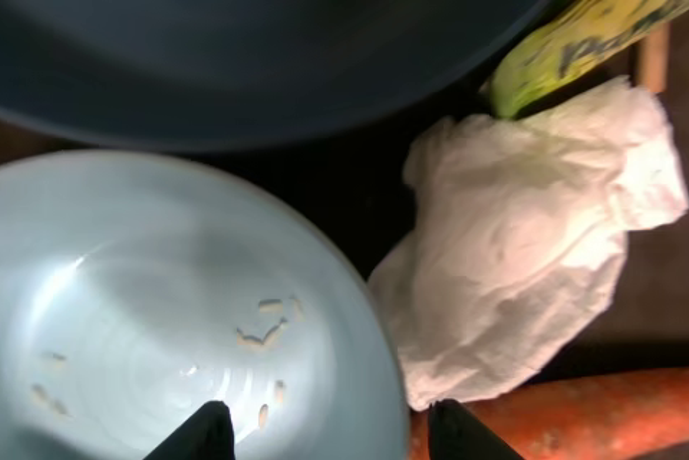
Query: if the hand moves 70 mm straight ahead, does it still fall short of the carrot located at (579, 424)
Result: Nope
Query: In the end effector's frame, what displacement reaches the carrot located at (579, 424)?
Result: 0.076 m right, 0.035 m down and 0.034 m forward
